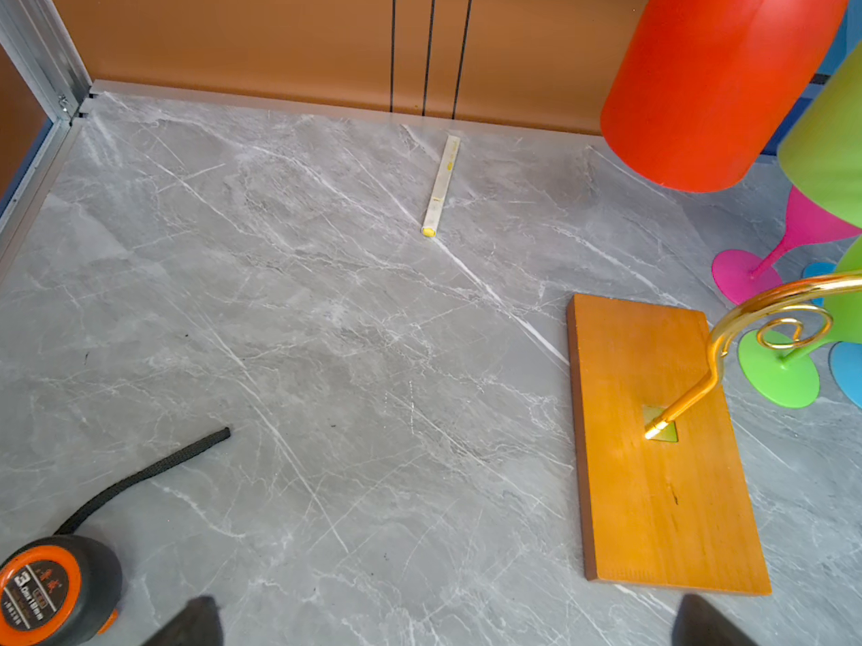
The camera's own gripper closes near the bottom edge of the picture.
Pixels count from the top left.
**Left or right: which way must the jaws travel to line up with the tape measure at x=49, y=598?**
left

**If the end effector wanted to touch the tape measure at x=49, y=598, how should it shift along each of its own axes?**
left by 20.3 cm, then down by 11.9 cm, then forward by 10.0 cm

